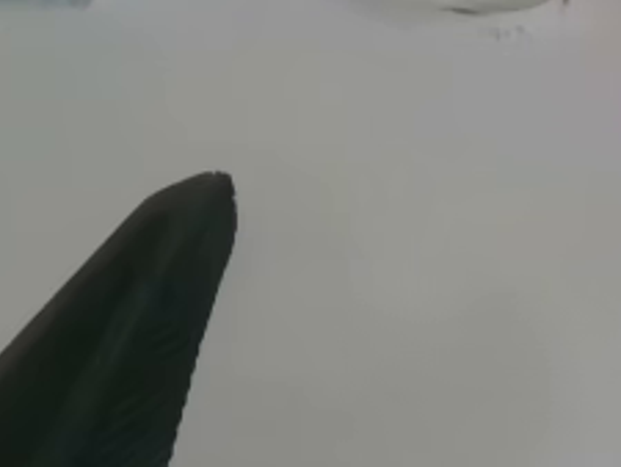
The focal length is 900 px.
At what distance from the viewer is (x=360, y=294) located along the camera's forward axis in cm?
30.1

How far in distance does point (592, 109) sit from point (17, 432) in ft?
1.064

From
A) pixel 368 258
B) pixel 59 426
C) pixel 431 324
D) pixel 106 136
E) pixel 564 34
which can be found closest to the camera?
pixel 59 426

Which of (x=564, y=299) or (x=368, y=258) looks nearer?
(x=564, y=299)

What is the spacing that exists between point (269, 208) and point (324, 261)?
3.6 cm

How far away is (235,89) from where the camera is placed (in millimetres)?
401

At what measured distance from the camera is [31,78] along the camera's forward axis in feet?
1.386

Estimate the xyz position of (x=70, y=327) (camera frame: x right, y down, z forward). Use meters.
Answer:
(-0.023, 0.009, 0.096)

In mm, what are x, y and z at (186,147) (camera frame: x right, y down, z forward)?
(-47, -34, 372)

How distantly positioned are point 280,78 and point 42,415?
1.082 feet

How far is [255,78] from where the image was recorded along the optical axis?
407 millimetres

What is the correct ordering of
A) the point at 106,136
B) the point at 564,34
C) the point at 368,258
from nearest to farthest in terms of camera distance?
1. the point at 368,258
2. the point at 106,136
3. the point at 564,34

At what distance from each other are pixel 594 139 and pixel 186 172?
0.531 ft

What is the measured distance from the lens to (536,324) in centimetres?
28.1

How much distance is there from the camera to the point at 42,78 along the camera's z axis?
422 millimetres

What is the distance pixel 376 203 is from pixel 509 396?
0.330 feet

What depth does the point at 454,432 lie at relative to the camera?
255 mm

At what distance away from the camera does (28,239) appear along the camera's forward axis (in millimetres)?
339

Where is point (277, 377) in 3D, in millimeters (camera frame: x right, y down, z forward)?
(-9, 44, 279)

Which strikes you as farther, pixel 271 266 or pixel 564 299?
pixel 271 266

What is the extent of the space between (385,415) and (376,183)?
4.27 inches

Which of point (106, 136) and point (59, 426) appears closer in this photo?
point (59, 426)

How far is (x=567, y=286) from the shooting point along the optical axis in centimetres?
29.2
